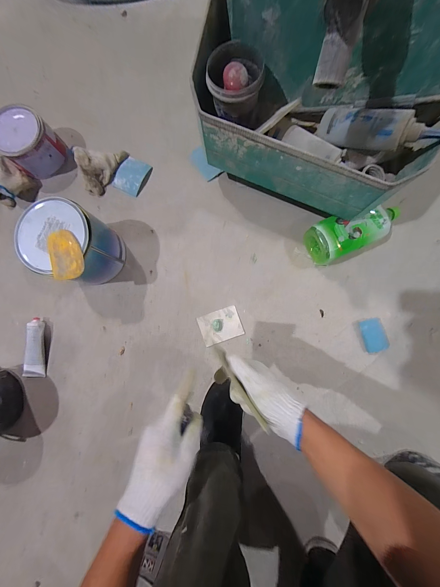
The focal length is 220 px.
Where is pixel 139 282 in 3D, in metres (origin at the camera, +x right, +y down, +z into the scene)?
(-0.207, -0.028, 0.553)

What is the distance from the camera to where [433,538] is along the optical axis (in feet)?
0.646

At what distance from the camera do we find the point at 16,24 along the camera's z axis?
0.643 meters

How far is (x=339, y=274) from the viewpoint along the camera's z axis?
532mm

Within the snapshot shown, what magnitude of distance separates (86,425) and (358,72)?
0.874 metres

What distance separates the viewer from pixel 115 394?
525 mm

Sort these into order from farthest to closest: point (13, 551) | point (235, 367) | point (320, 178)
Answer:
1. point (13, 551)
2. point (320, 178)
3. point (235, 367)

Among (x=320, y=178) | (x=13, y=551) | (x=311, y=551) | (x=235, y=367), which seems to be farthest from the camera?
(x=13, y=551)

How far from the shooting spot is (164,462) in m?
0.279

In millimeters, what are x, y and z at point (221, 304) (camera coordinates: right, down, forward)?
(4, 28, 537)

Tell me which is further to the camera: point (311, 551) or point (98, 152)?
point (98, 152)

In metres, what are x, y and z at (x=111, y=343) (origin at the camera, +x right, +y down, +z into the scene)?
(-0.271, 0.126, 0.539)

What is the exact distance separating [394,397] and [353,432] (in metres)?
0.128

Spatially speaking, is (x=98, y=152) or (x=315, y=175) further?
(x=98, y=152)

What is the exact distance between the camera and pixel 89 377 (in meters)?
0.531

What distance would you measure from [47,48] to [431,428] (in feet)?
4.753

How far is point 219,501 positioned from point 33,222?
0.572 metres

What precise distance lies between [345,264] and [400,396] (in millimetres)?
338

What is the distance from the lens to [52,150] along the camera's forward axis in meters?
0.547

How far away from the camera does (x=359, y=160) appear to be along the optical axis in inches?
15.18

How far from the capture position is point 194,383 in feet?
1.702

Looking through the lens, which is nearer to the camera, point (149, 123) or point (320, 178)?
point (320, 178)

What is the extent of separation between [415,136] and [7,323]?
92.3cm
